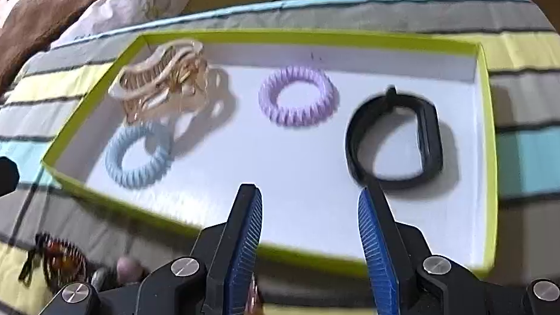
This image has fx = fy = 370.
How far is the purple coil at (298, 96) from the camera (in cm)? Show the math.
True span ~ 5.3 cm
Edge pixels: (258, 96), (336, 96)
Span in the image = 336 - 258 = 78 px
Depth = focal length * true span / span in the image = 370 * 5.3 / 78 = 25.1 cm
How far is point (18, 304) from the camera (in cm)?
16.3
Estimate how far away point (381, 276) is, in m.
0.081
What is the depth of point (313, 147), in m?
0.224
